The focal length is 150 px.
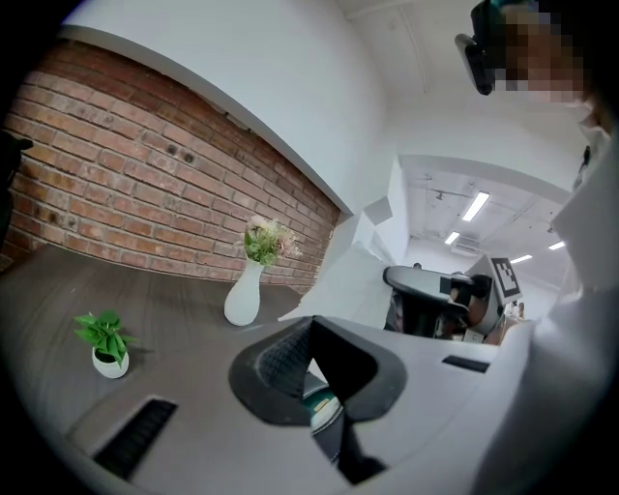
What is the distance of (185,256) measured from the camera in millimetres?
478

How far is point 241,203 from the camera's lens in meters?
0.610

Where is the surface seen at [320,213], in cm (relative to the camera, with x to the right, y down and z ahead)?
(7.2, -24.2, 104.0)

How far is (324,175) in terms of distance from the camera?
77.1 centimetres

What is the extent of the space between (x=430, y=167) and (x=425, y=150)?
181 mm

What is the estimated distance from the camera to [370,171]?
1122mm

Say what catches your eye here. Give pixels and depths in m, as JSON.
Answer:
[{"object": "pale sheet", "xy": [358, 262], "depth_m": 0.183}]

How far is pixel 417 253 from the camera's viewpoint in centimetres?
437.5

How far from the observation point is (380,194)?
104.4 centimetres

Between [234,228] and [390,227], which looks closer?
[234,228]

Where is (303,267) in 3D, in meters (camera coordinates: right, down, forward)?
(-0.054, 0.150, 1.042)

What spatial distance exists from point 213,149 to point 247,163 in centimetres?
15.8

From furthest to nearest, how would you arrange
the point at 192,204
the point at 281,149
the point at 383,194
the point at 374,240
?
the point at 374,240, the point at 383,194, the point at 281,149, the point at 192,204

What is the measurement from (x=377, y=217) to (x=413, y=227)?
4.190m

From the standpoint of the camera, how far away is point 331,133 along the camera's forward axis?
71.4cm

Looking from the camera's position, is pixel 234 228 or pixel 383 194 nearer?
pixel 234 228

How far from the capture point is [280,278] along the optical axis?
2.979ft

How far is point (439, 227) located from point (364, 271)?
510.5 centimetres
